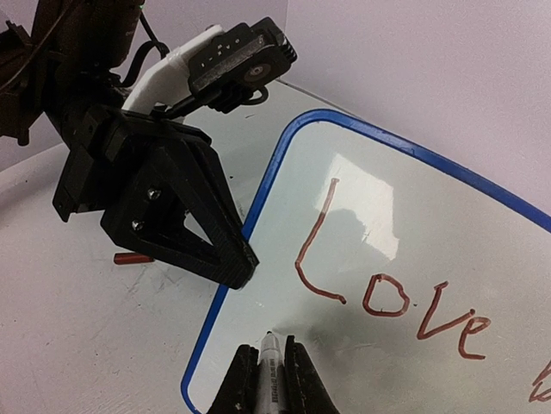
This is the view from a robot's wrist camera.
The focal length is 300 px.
direct distance the whiteboard at column 405, row 216–the surface at column 131, row 295: 25.7 cm
more remote of the surface at column 204, row 391 and the surface at column 364, row 380: the surface at column 204, row 391
relative depth the surface at column 343, row 106 wrt the surface at column 470, row 329: 56.8 cm
point-to-point distance the surface at column 318, row 82–the surface at column 364, row 380: 70.1 cm
lens-to-whiteboard at column 405, row 216 distance: 11.1 cm
